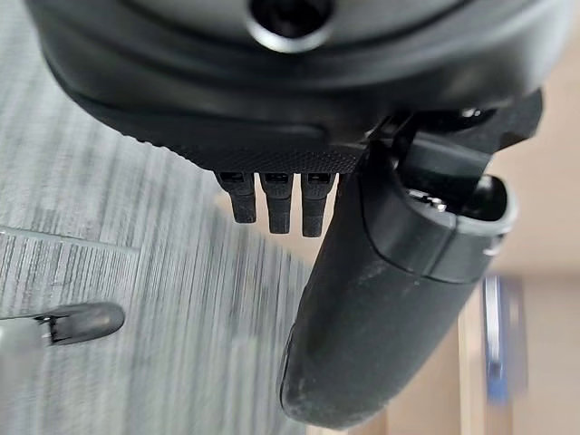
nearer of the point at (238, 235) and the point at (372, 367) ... The point at (372, 367).
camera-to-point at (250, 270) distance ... 70.4cm.
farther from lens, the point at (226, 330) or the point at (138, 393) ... The point at (226, 330).
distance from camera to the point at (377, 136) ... 6.3cm.
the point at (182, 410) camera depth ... 56.0cm.
